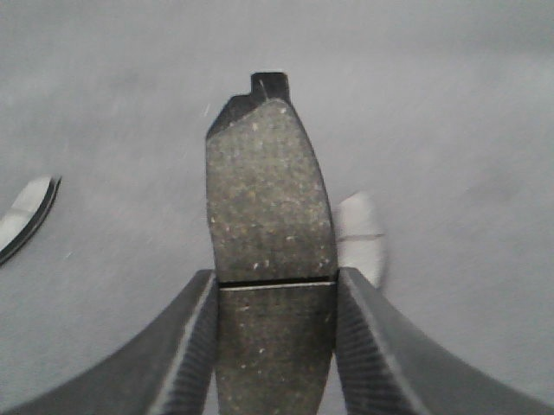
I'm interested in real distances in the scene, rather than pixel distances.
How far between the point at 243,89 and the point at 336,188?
0.196 m

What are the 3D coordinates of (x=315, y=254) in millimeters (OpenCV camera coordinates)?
(11, 17, 117)

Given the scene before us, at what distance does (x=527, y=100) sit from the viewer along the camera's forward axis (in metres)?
0.465

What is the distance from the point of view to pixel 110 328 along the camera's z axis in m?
0.356

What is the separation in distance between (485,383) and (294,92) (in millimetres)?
475

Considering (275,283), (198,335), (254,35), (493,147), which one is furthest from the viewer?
(254,35)

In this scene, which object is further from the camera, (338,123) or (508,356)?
(338,123)

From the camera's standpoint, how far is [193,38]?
61.9 centimetres

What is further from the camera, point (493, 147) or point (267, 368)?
point (493, 147)

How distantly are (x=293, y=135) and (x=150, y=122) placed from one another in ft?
1.402

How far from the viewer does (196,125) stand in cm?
49.9

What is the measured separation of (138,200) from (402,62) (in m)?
0.354

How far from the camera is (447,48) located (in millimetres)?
539

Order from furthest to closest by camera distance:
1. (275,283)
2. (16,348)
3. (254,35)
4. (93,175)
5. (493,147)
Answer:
(254,35), (93,175), (493,147), (16,348), (275,283)

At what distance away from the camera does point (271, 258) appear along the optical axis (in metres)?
0.117

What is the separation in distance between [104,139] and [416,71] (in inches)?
14.97

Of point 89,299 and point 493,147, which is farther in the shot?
point 493,147

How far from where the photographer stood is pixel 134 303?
0.366 meters

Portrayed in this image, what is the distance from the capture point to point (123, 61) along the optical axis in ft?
1.970

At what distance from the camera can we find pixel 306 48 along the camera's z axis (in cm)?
57.3

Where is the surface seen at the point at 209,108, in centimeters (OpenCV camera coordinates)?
(-8.1, -10.3, 51.6)

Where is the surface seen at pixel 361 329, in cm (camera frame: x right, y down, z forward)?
(1.8, 3.0, 9.3)

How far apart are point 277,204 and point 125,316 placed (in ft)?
0.955
